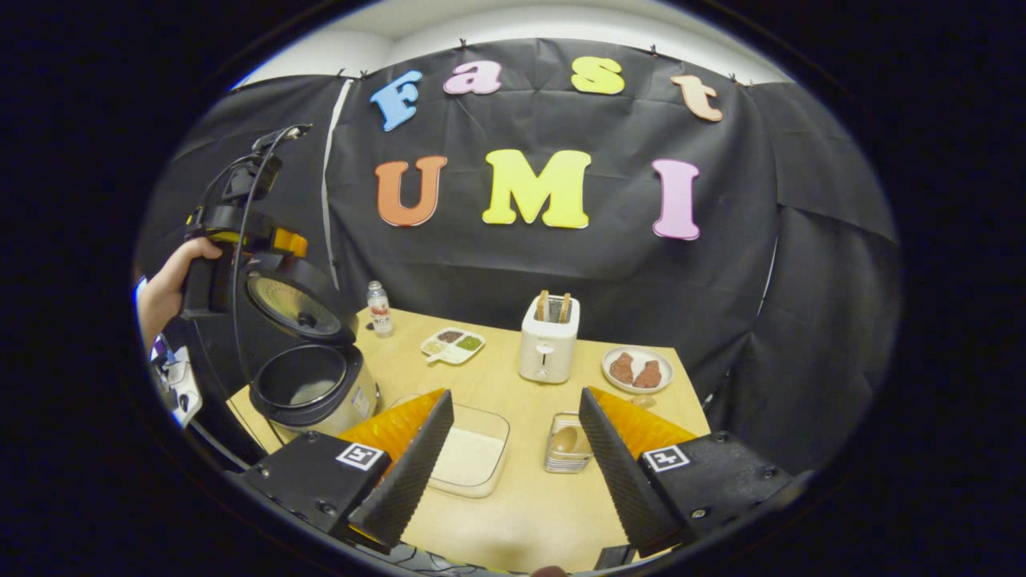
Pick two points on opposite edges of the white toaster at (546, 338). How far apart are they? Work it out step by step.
Physical size ≈ 12.0 cm
Edge pixels: (521, 334), (574, 343)
Apparent size = sqrt((574 - 521)^2 + (343 - 334)^2) = 54 px
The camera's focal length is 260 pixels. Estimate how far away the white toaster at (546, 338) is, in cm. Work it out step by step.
Distance from the camera = focal length * physical size / apparent size = 260 * 12.0 / 54 = 57.8 cm
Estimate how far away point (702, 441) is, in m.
0.061
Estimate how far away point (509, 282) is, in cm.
91.7
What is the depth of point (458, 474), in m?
0.321
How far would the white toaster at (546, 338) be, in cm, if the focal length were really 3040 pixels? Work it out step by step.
Distance from the camera = focal length * physical size / apparent size = 3040 * 12.0 / 54 = 675.6 cm
